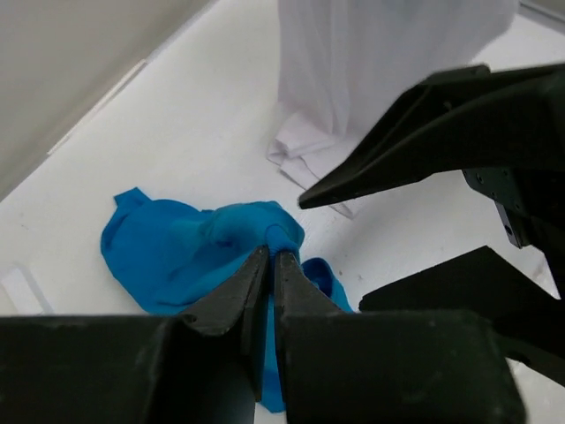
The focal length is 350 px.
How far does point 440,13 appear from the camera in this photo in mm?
323

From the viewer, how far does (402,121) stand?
15.0cm

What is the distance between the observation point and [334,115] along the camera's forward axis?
503mm

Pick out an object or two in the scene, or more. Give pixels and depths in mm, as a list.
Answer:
- table (203, 115): 579 mm
- t-shirt (172, 256): 461 mm

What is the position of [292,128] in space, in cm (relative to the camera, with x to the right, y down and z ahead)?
(1.2, -14.0, 54.7)

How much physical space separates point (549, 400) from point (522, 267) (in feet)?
0.522

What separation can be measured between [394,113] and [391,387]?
0.155m

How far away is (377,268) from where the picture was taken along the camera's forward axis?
0.473 meters

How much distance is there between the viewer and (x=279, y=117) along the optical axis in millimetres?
567

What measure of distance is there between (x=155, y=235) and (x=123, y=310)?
112 mm

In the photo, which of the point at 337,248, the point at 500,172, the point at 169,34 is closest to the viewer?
the point at 500,172

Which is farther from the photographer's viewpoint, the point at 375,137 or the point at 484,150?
the point at 375,137

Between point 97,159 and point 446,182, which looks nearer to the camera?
point 446,182

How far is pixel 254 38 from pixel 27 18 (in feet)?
1.122

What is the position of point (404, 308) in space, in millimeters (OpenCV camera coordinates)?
(59, 45, 170)

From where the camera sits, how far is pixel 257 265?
0.391ft

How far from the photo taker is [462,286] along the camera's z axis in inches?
6.50

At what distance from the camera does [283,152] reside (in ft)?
1.773
